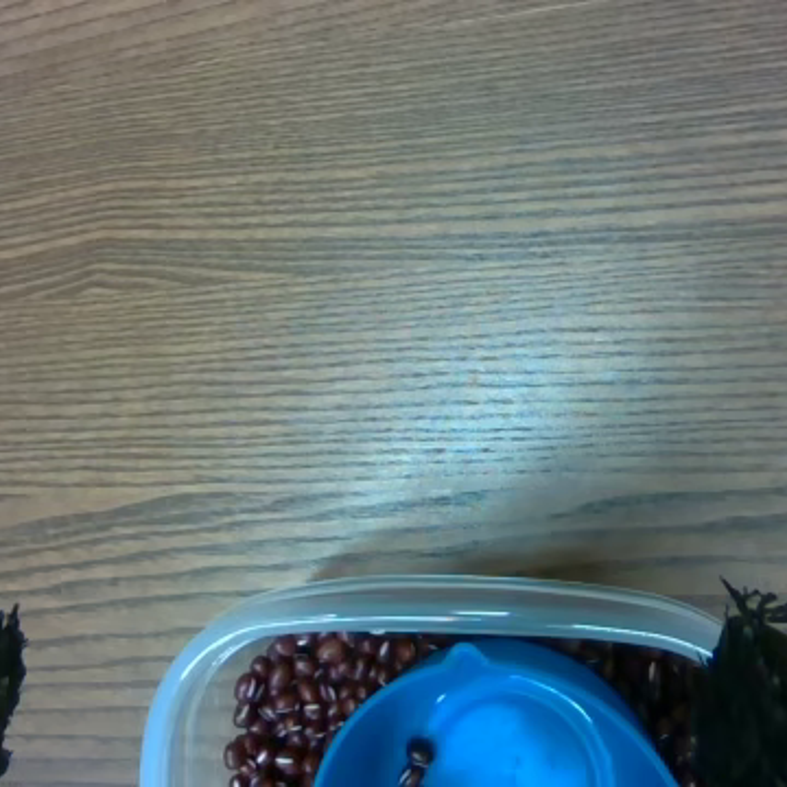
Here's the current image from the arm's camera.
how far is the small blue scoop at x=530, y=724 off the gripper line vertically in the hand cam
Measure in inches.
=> Down: 2.9 inches
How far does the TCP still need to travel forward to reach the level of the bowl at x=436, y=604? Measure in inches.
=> About 2.3 inches
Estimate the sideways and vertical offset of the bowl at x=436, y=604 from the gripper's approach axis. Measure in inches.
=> Right: 0.6 inches and down: 1.7 inches
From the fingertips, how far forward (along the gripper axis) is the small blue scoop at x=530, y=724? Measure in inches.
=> About 2.0 inches
